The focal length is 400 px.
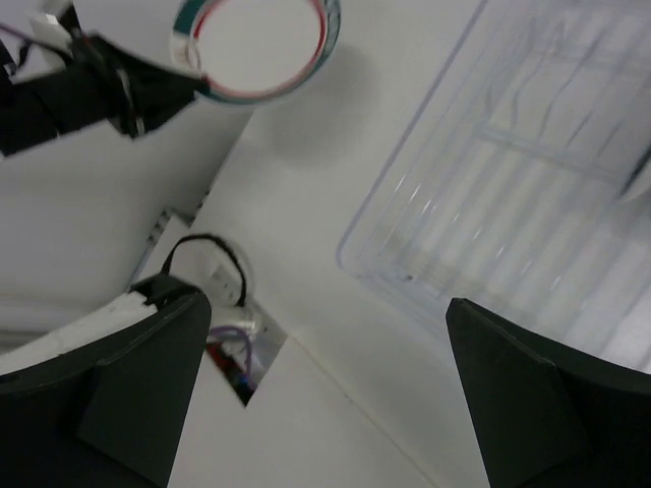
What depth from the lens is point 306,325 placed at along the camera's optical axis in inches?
22.07

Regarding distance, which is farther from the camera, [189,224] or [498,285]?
[189,224]

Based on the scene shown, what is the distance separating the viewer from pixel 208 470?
60.2 centimetres

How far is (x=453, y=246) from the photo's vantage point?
468mm

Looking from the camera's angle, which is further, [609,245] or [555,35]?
[555,35]

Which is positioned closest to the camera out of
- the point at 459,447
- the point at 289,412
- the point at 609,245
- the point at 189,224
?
the point at 609,245

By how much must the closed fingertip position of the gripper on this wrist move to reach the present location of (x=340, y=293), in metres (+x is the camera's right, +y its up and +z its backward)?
(0.013, -0.038, -0.392)

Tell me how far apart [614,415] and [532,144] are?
17.41 inches

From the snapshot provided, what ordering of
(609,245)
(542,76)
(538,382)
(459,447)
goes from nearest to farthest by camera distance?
(538,382)
(609,245)
(459,447)
(542,76)

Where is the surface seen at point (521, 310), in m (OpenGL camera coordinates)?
(0.195, -0.064, -0.411)

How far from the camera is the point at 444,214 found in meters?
0.483

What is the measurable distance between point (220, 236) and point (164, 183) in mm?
219

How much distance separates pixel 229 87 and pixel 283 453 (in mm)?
465

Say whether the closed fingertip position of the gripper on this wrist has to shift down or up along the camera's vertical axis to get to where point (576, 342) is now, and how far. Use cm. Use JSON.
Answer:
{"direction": "down", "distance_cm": 6.7}

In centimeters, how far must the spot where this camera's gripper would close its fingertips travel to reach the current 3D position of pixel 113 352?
7.5

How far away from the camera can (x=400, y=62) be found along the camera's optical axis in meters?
0.572

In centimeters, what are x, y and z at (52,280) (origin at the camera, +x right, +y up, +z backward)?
(-55.2, -6.1, -77.9)

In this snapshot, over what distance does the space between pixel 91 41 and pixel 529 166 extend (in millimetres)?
478

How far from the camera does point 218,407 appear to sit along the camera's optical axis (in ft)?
2.029

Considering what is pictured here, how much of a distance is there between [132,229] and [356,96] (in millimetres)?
542

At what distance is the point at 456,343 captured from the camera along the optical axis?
0.461ft

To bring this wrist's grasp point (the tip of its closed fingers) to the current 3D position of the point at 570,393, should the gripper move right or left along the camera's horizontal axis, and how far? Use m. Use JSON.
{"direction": "right", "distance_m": 0.047}

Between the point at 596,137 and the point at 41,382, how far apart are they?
0.487m

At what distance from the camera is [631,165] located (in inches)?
15.12

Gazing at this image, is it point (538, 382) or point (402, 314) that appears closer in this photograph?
point (538, 382)

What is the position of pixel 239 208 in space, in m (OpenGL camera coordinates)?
(-0.163, 0.070, -0.699)

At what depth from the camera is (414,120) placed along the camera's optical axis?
528 millimetres
